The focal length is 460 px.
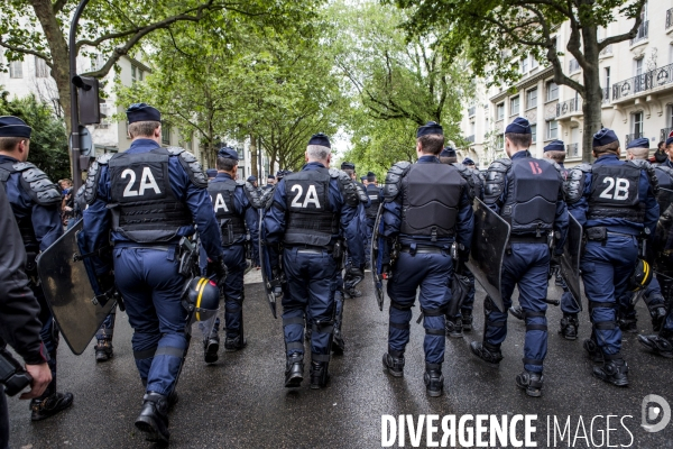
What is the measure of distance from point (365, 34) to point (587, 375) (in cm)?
2395

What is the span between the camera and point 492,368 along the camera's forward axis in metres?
4.34

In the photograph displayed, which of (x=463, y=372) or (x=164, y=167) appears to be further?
(x=463, y=372)

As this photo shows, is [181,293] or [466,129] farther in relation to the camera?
[466,129]

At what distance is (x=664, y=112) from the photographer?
22484mm

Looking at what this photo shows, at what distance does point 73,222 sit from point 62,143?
71.9ft

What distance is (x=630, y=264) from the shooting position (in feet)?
13.8

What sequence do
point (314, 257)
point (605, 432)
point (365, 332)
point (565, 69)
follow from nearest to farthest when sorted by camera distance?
point (605, 432) < point (314, 257) < point (365, 332) < point (565, 69)

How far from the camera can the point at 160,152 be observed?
10.9ft

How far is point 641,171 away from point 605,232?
693 mm

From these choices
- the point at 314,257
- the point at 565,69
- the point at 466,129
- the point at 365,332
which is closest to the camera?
the point at 314,257

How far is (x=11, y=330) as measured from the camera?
168cm

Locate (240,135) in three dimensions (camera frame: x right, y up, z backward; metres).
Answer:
(-4.53, 4.21, -21.91)

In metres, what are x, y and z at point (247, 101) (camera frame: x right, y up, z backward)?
(-3.44, 4.74, -17.91)

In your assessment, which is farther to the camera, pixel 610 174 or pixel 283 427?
pixel 610 174

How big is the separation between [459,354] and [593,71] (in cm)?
991

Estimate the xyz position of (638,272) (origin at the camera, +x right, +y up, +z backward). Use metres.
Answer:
(2.92, -0.46, -4.49)

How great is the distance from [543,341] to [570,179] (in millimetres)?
1520

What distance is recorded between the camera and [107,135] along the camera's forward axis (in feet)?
88.5

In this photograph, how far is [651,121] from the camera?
76.5ft

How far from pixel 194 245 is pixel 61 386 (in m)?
2.04

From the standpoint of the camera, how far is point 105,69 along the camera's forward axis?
11062mm

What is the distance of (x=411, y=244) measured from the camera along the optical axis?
3.96 meters
